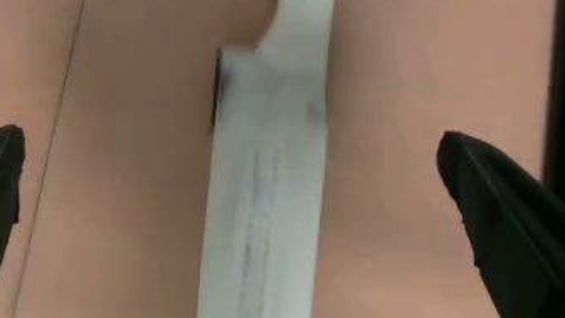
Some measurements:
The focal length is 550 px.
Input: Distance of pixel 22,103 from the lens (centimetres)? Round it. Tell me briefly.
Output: Looking through the camera, pixel 22,103 is about 21 centimetres away.
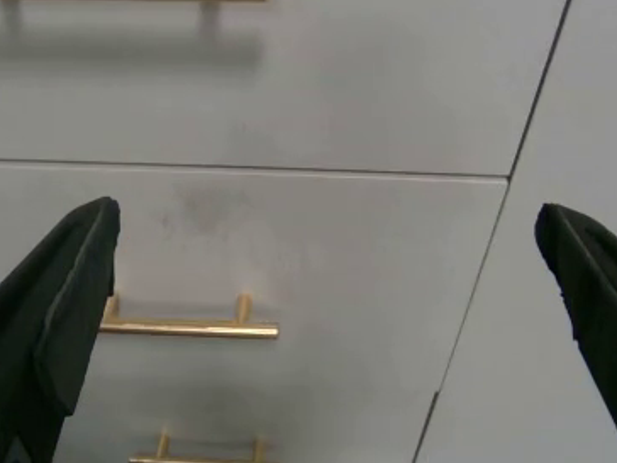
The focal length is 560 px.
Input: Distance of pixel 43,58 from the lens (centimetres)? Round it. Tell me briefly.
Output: Looking through the camera, pixel 43,58 is about 27 centimetres away.
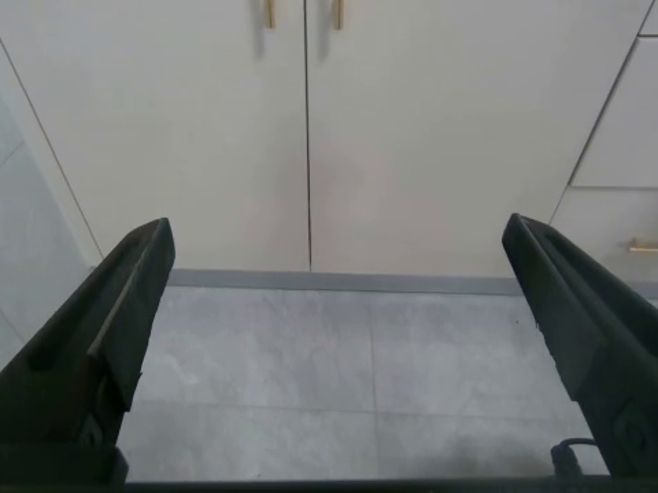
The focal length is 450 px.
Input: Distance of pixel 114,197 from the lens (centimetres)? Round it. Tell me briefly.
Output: Looking through the camera, pixel 114,197 is about 74 centimetres away.
